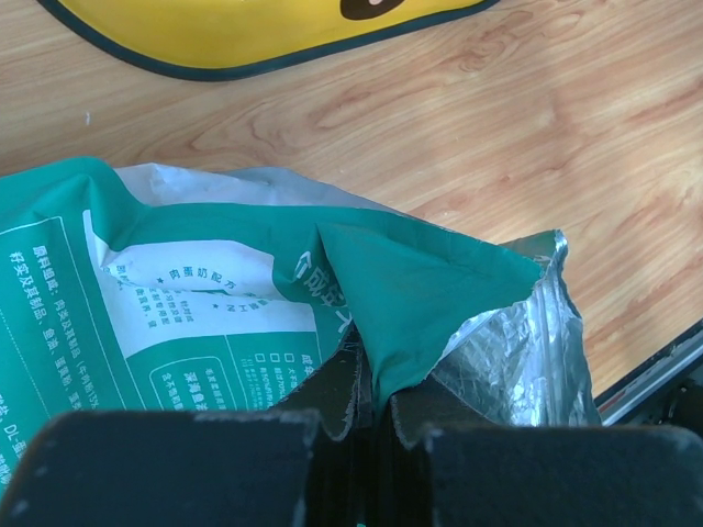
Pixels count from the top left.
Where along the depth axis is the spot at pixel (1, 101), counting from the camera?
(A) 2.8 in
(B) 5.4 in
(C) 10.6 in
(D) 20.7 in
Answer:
C
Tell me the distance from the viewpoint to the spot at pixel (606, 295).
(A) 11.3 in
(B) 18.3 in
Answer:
B
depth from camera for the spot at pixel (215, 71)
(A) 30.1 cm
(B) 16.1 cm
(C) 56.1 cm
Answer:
A
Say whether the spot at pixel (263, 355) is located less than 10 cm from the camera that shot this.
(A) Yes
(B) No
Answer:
B
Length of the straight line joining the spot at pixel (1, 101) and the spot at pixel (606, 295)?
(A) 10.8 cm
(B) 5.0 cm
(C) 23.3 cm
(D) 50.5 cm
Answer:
D
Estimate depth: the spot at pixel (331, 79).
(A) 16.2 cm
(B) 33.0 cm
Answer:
B
